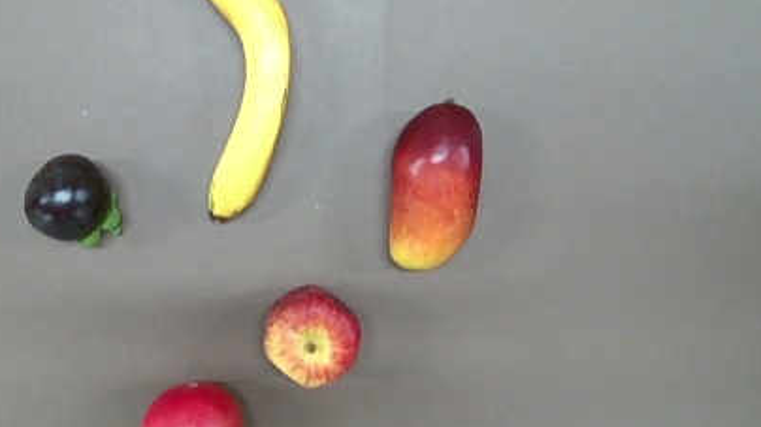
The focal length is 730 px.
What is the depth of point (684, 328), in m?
0.56
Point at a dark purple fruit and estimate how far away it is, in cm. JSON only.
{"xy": [70, 194], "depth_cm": 50.8}
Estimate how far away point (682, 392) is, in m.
0.56
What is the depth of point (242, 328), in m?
0.57
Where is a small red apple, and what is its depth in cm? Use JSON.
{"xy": [313, 333], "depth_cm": 50.6}
